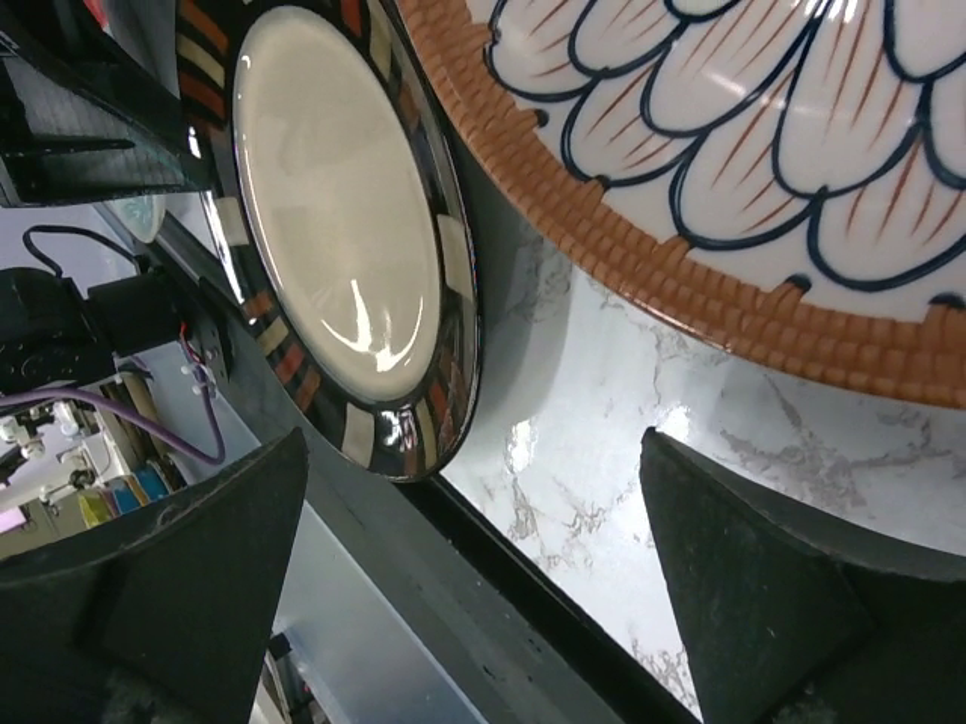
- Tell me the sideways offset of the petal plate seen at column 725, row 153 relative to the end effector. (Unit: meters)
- right: 0.046 metres
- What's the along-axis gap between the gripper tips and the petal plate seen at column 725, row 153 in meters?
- 0.017 metres
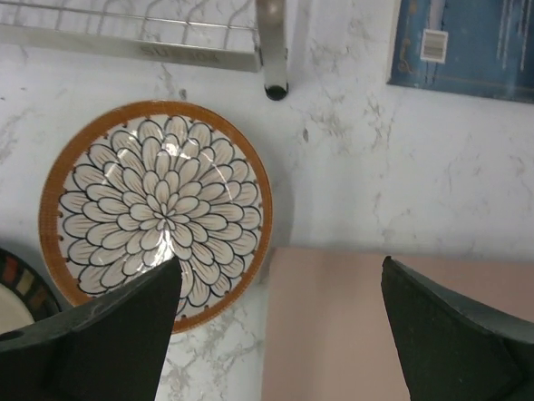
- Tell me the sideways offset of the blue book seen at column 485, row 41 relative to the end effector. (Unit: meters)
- right: 0.194 metres
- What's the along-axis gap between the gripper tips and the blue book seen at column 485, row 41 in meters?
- 0.261 metres
